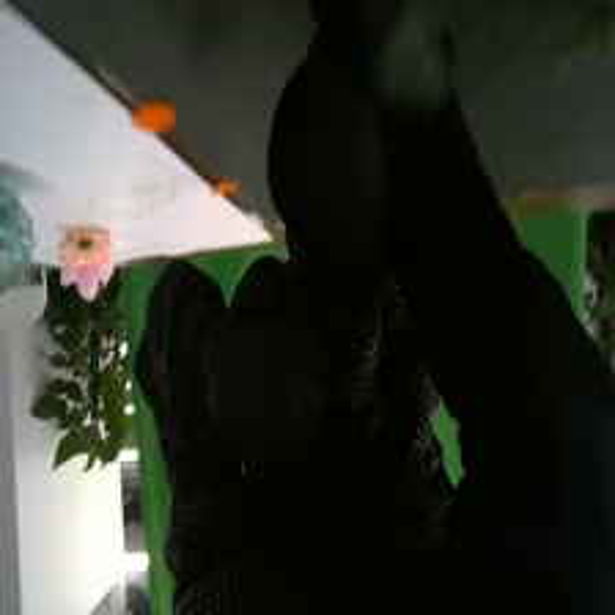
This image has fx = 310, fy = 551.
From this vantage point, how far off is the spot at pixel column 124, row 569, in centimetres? 326.1 cm
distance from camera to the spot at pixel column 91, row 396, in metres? 2.497 m
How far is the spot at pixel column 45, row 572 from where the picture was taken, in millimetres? 2404 mm
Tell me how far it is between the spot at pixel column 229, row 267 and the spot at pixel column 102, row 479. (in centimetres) 253.5 cm
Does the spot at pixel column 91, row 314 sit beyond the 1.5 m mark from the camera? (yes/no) yes
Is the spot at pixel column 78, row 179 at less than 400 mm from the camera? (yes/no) yes
